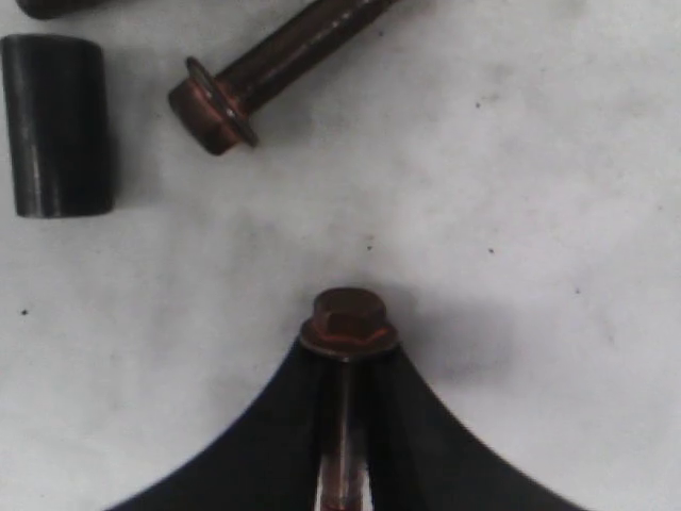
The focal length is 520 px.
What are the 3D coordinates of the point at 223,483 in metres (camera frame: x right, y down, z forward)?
(-0.014, 0.030, 0.063)

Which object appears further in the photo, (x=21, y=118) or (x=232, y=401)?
(x=232, y=401)

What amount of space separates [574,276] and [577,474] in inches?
1.91

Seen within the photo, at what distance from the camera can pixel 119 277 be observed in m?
0.116

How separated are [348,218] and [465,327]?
3.7 cm

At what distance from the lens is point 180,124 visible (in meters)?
0.111

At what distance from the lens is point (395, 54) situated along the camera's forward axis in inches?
4.29

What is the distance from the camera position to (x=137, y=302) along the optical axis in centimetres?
11.7

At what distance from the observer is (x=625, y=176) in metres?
0.114

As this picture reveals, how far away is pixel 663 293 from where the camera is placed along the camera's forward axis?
11.9cm

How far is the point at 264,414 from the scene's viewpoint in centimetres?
8.2

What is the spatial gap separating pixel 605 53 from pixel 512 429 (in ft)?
0.281

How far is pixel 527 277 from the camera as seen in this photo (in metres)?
0.118

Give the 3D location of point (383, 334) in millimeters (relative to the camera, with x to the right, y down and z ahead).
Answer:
(9, 21, 108)

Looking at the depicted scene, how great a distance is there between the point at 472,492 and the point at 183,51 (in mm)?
95

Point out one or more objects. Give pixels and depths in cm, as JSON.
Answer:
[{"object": "rusty bolt", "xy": [348, 323], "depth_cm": 10.5}]
